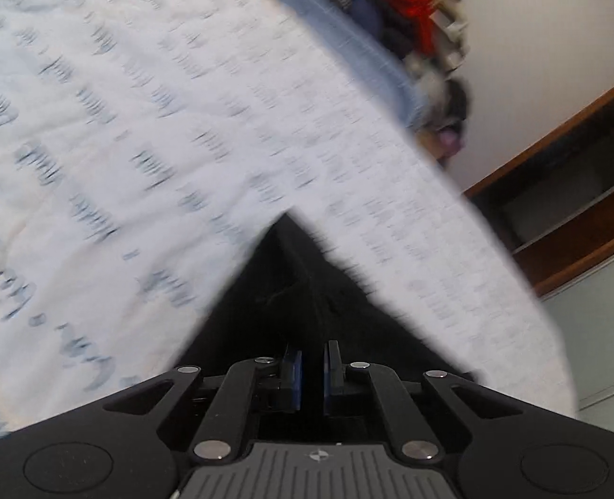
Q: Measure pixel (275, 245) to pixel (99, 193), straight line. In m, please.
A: Estimated: 0.137 m.
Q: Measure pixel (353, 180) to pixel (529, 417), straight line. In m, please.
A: Estimated: 0.406 m.
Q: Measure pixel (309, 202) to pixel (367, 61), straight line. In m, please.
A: Estimated: 0.869 m.
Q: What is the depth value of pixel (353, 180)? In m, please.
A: The camera is 0.447 m from pixel (353, 180).
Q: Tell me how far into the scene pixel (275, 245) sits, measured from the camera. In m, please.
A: I'd estimate 0.272 m.
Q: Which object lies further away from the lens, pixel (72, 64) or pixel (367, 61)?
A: Pixel (367, 61), I'd say.
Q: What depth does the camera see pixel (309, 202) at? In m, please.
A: Roughly 0.357 m.
